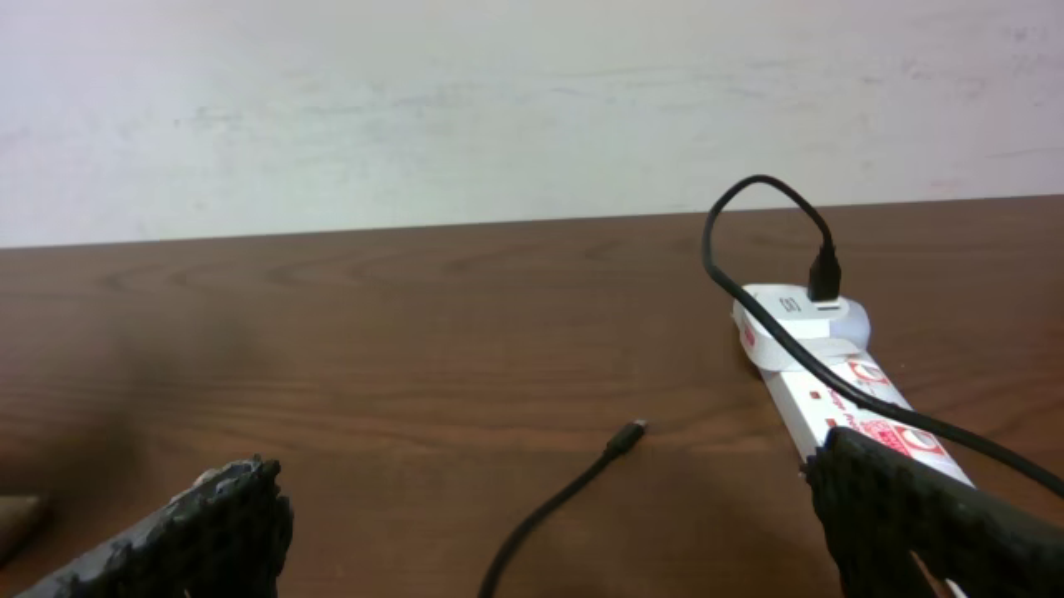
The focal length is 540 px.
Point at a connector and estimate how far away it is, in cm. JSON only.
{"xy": [825, 273], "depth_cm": 31.6}
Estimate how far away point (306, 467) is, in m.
0.32
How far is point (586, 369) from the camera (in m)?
0.38
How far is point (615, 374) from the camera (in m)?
0.37
